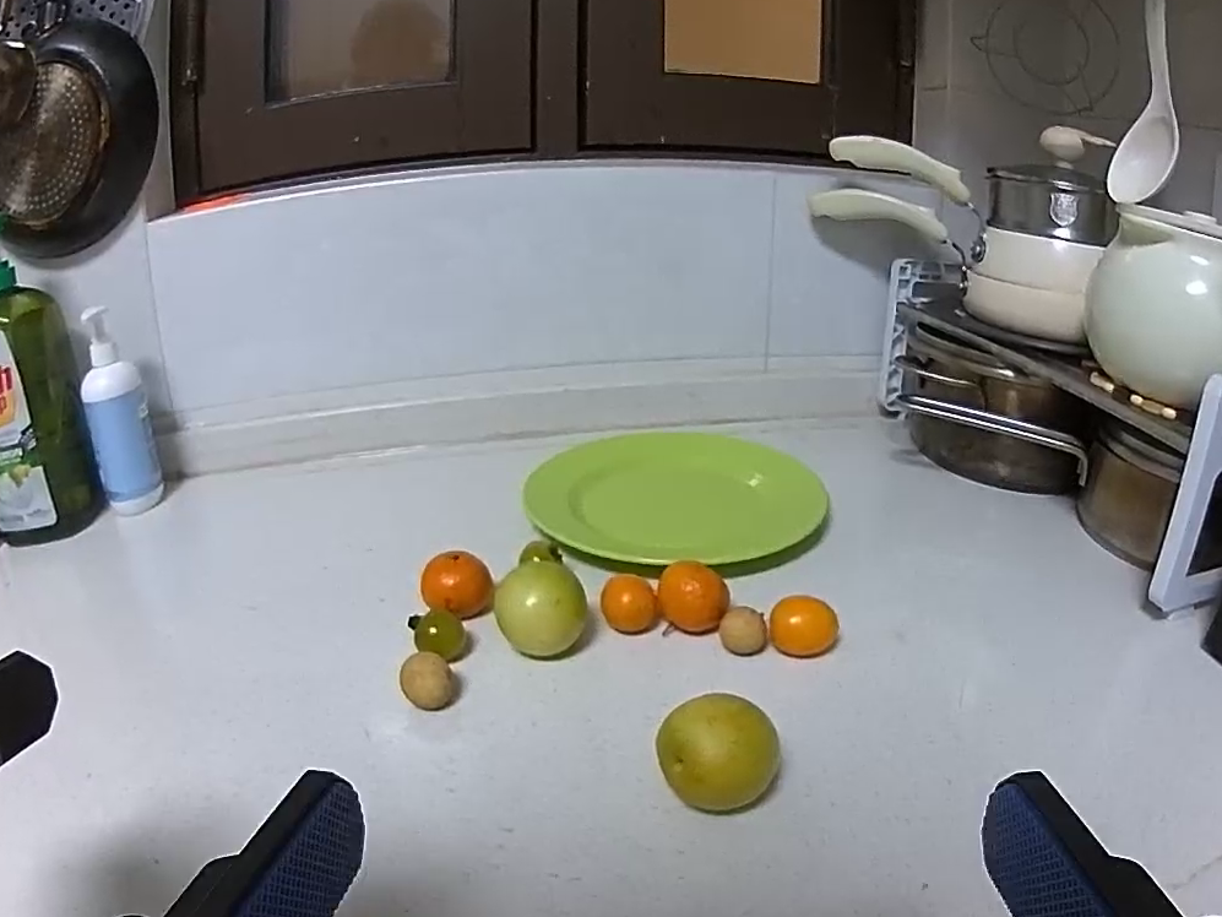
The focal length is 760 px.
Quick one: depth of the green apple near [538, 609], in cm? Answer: 37.9
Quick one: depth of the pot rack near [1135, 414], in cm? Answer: 42.2
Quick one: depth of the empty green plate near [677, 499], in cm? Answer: 56.3
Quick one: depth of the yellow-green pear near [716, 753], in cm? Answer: 28.5
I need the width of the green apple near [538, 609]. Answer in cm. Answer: 5.0
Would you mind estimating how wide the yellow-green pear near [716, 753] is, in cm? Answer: 5.0
